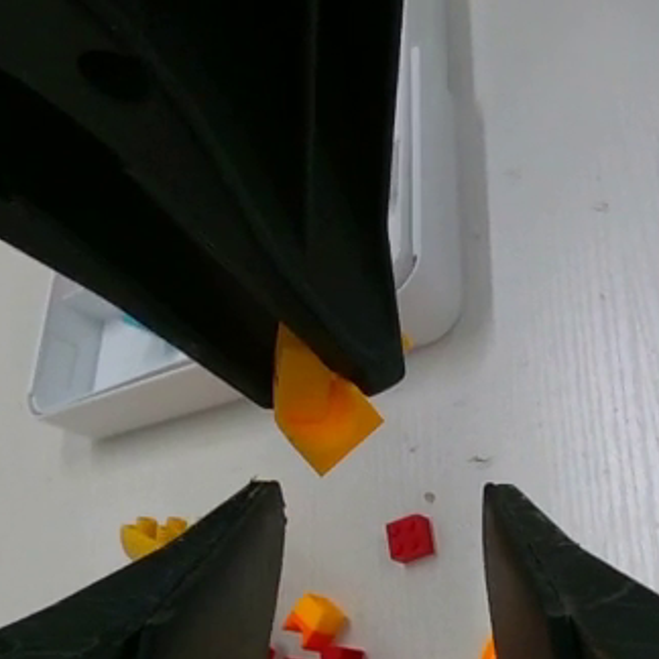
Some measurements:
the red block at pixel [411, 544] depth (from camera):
32.5 cm
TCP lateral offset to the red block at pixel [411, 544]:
right: 0.8 cm
